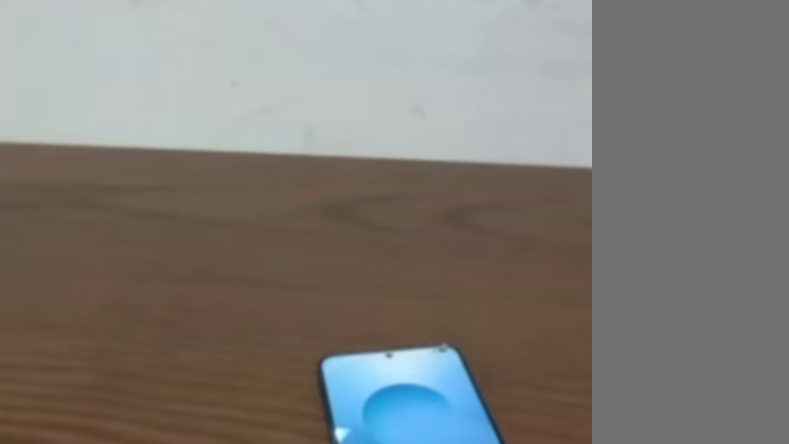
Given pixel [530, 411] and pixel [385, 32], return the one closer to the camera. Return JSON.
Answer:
{"value": "pixel [530, 411]"}
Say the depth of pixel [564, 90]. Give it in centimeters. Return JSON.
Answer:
{"value_cm": 57.2}
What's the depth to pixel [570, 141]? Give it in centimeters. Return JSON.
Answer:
{"value_cm": 59.0}
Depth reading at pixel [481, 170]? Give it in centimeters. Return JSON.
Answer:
{"value_cm": 59.0}
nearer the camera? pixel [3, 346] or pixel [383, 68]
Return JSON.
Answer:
{"value": "pixel [3, 346]"}
